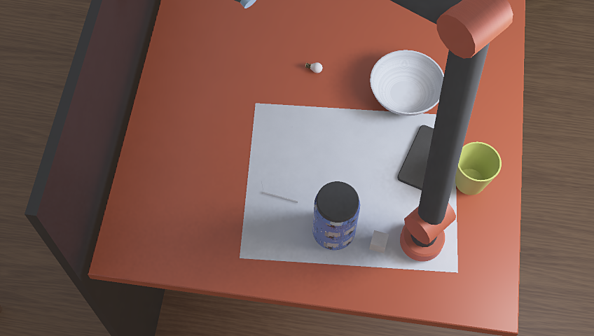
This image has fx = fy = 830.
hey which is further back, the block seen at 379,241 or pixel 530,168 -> It would be pixel 530,168.
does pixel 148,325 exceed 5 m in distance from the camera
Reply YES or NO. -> NO
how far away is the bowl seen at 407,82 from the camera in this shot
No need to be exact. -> I'd estimate 1.8 m.
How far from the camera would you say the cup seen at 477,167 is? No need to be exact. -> Looks like 1.7 m.
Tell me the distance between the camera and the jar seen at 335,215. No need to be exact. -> Depth: 1.5 m.
